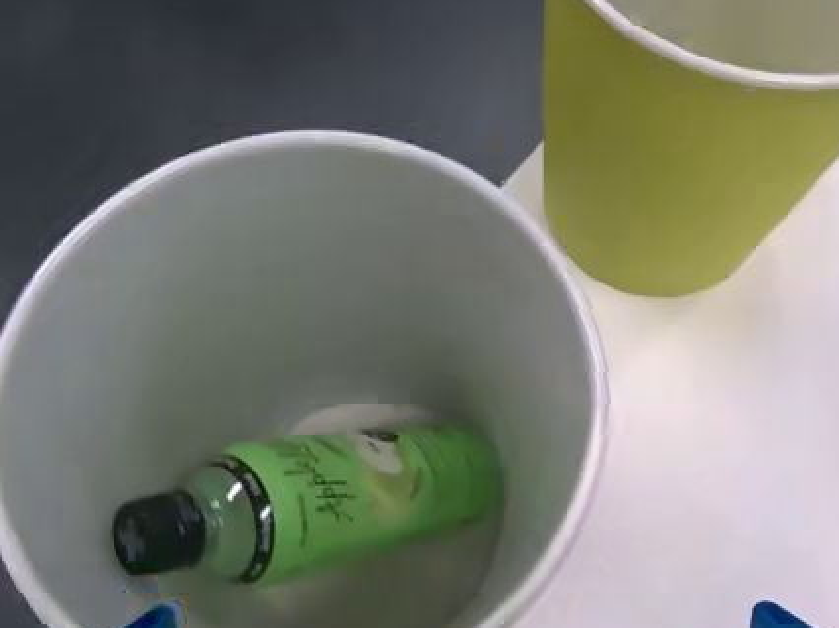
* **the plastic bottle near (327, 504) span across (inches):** 2.7
